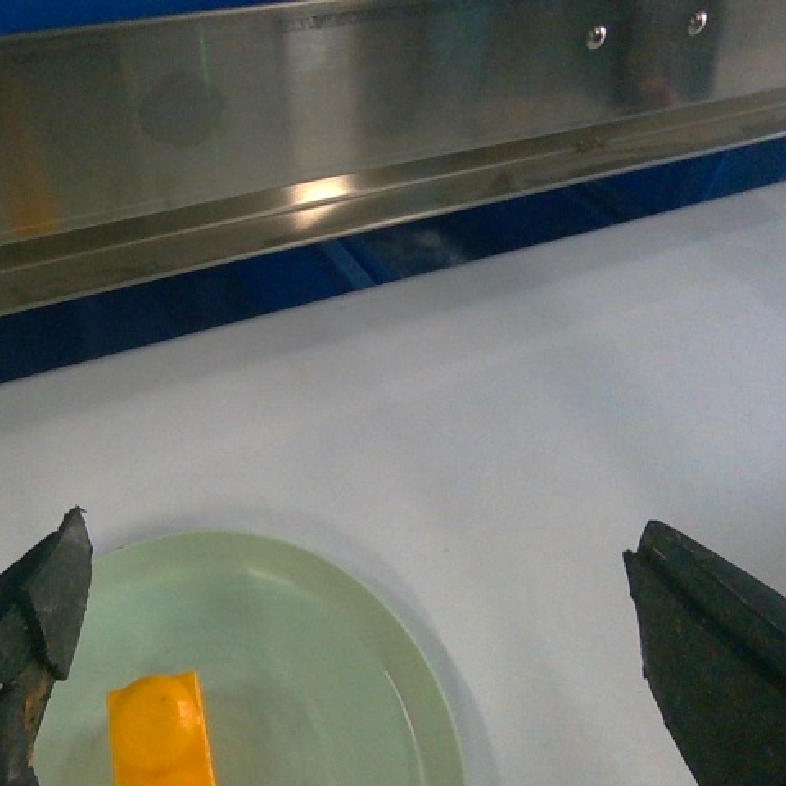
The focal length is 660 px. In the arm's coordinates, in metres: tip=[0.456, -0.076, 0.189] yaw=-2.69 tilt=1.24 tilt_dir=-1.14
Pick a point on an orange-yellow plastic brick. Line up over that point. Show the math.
Orange-yellow plastic brick: at (161, 727)
Spot straight below the gripper: below the picture
Error right in the picture ≈ -0.047 m
Error up in the picture ≈ 0.005 m
Picture right, in the arm's axes = (cos(yaw), sin(yaw)) = (cos(-2.69), sin(-2.69)) = (-0.900, -0.436)
Picture up, in the arm's axes = (-sin(yaw), cos(yaw)) = (0.436, -0.900)
Move = error right × picture right + error up × picture up = -0.047 × (-0.900, -0.436) + 0.005 × (0.436, -0.900) = (0.044, 0.016) m
Target = tip + move = (0.456, -0.076) + (0.044, 0.016) = (0.500, -0.060) m
Distance to move = √(0.044² + 0.016²) = 0.047 m
Lined up already (within 0.02 m)? 0.047 ≥ 0.02, so no
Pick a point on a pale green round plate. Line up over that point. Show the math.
Pale green round plate: at (333, 641)
Spot straight below the gripper: below the picture
Error right in the picture ≈ 0.008 m
Error up in the picture ≈ 0.052 m
Picture right, in the arm's axes = (cos(yaw), sin(yaw)) = (cos(-2.69), sin(-2.69)) = (-0.900, -0.436)
Picture up, in the arm's axes = (-sin(yaw), cos(yaw)) = (0.436, -0.900)
Move = error right × picture right + error up × picture up = 0.008 × (-0.900, -0.436) + 0.052 × (0.436, -0.900) = (0.015, -0.050) m
Target = tip + move = (0.456, -0.076) + (0.015, -0.050) = (0.471, -0.126) m
Distance to move = √(0.015² + (-0.050)²) = 0.052 m
Lined up already (within 0.02 m)? 0.052 ≥ 0.02, so no
